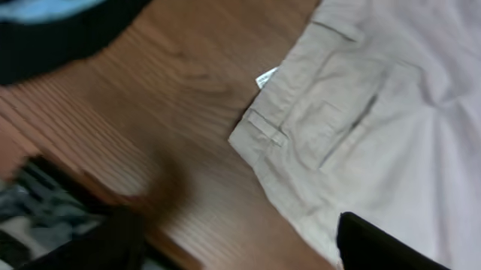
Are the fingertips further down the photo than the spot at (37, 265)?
No.
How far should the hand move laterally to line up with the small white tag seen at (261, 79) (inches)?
My estimate is 1 inch to the right.
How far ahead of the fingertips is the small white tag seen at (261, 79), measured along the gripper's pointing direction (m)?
About 0.20 meters.
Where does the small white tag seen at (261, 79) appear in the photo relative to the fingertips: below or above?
In the photo, the small white tag seen at (261, 79) is above the fingertips.
